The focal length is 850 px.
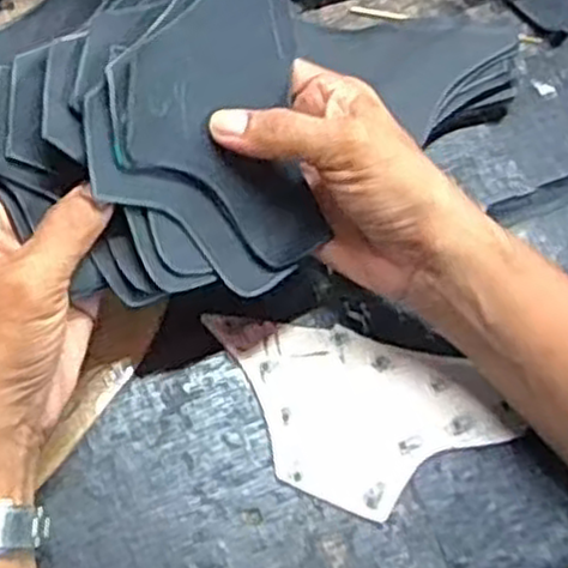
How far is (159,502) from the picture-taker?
15.32 inches

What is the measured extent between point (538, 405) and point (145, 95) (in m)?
0.201

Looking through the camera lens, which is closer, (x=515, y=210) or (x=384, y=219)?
(x=384, y=219)

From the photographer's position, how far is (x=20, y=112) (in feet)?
1.065

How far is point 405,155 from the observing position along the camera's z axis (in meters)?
0.345

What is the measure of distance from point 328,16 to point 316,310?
0.184 metres

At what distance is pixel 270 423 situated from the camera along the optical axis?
0.403 metres

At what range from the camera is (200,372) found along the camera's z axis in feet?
1.353

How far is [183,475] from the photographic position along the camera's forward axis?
39.4cm

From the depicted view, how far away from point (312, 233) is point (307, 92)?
62 millimetres

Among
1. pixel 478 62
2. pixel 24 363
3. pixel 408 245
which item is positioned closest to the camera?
pixel 24 363

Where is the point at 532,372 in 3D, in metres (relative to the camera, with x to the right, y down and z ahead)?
(0.096, 0.032, 0.367)

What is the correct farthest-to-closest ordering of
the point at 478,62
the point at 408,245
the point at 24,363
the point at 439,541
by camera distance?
1. the point at 478,62
2. the point at 439,541
3. the point at 408,245
4. the point at 24,363

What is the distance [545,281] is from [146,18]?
19.2 centimetres

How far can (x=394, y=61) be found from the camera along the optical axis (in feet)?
1.460

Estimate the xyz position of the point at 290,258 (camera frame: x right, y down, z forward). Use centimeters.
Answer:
(0.2, -1.2, 37.9)

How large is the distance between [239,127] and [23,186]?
9.2cm

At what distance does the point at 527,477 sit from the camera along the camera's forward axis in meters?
0.407

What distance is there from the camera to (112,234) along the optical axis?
1.161ft

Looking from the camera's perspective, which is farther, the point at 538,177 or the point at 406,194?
the point at 538,177

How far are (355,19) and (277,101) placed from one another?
0.480ft

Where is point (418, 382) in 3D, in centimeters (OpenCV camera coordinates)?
(5.9, 4.2, 41.4)

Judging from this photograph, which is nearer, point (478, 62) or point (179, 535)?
point (179, 535)
